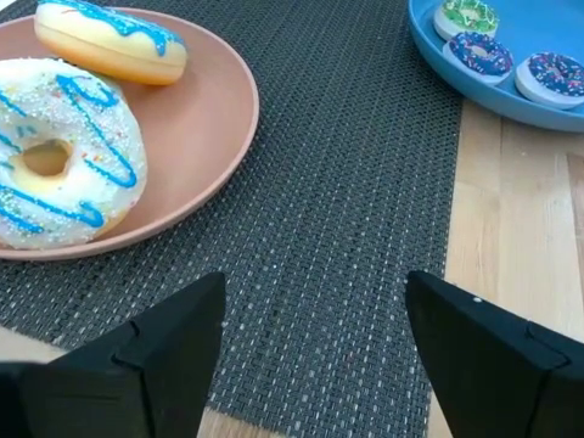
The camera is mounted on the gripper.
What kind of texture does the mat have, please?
A woven texture with light flecks
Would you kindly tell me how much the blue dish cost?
I'm sorry, but I can't tell the price of the blue dish from a photo.
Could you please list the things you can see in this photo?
I can see two donuts on a pinkish plate, small round decorated pieces in a blue dish, a dark mat, a wooden surface and two black gripper fingers.
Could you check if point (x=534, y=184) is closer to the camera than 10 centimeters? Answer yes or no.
no
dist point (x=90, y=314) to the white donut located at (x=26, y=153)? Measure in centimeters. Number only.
7.1
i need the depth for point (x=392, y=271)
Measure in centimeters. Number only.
19.2
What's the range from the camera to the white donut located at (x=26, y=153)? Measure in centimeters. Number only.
15.6
